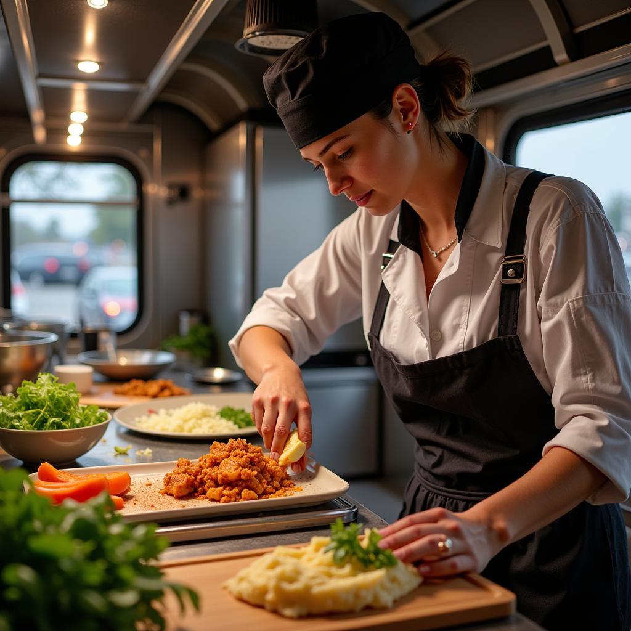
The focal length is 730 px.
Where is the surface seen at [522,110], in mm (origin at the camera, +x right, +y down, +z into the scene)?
(914, -903, 3211)

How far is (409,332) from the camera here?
1.86 metres

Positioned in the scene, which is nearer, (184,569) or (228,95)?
(184,569)

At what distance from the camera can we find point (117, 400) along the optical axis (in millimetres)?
2721

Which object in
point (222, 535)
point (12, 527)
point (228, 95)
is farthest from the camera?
point (228, 95)

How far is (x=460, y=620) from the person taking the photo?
108 centimetres

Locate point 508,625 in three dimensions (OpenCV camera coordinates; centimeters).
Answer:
(29, 46, 108)

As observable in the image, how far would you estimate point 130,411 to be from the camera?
2338 mm

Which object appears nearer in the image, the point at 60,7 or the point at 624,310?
the point at 624,310

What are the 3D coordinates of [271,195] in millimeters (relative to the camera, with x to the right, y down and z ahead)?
(-262, -714, 4340)

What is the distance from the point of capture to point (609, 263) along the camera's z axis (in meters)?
1.50

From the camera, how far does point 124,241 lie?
17.2 ft

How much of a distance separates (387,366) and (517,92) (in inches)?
66.8

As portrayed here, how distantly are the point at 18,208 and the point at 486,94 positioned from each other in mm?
3274

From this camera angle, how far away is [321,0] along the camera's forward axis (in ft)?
10.7

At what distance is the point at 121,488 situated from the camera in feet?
4.94

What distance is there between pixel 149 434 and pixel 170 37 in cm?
151

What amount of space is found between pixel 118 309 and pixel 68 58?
2.44m

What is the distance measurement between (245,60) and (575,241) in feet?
9.72

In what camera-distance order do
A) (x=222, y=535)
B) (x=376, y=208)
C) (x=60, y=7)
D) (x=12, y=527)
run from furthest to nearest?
(x=60, y=7) → (x=376, y=208) → (x=222, y=535) → (x=12, y=527)

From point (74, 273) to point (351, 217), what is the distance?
367 centimetres

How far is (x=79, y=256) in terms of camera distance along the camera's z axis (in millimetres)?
5266

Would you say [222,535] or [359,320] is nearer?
[222,535]
